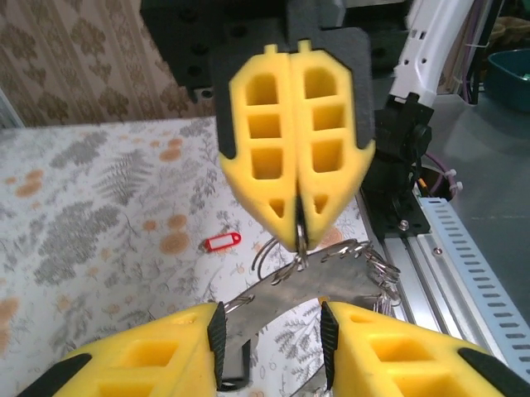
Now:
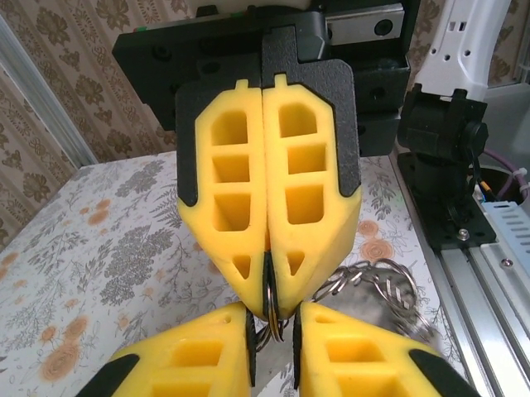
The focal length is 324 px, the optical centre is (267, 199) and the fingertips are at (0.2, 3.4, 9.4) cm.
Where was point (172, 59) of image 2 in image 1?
[197, 20]
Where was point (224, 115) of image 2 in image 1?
[256, 77]
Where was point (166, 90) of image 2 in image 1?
[189, 51]
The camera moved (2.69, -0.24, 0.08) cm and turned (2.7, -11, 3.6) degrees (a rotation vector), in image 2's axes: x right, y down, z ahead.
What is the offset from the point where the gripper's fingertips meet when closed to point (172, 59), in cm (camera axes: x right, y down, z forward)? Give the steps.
Match in image 1: (197, 20)
Lens distortion: small
Without the rotation = (197, 20) rotated by (-2.7, 11, -3.6) degrees = (251, 46)
Disparity in x = 251 - 172 = 79 px
Pixels from centre = 251 - 267 = -16 px
Depth = (focal length × move right - pixels from centre × move ahead) / disparity = (324 × 2.69 - (-16) × 0.08) / 79 = (871.56 - (-1.28)) / 79 = 872.84 / 79 = 11.0 cm
Right of the camera = (x - centre x) × depth / focal length = (172 - 267) × 11.0 / 324 = -3.2 cm
Down from the camera = (y - centre y) × depth / focal length = (59 - 199) × 11.0 / 324 = -4.8 cm
From the fingertips = (right, down, depth) - fingertips = (-3.2, -4.8, 11.0) - (0.2, 3.4, 9.4) = (-3.4, -8.2, 1.6) cm
Between the fingers? no
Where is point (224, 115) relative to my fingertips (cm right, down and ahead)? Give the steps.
Match in image 1: (256, 77)
Lens distortion: small
Without the rotation = (256, 77) rotated by (-2.7, 11, -3.6) degrees = (311, 92)
Disparity in x = 311 - 224 = 87 px
Pixels from centre = 311 - 267 = 44 px
Depth = (focal length × move right - pixels from centre × move ahead) / disparity = (324 × 2.69 - 44 × 0.08) / 87 = (871.56 - 3.52) / 87 = 868.04 / 87 = 10.0 cm
Right of the camera = (x - centre x) × depth / focal length = (224 - 267) × 10.0 / 324 = -1.3 cm
Down from the camera = (y - centre y) × depth / focal length = (115 - 199) × 10.0 / 324 = -2.6 cm
From the fingertips = (right, down, depth) - fingertips = (-1.3, -2.6, 10.0) - (0.2, 3.4, 9.4) = (-1.5, -6.0, 0.6) cm
Between the fingers? no
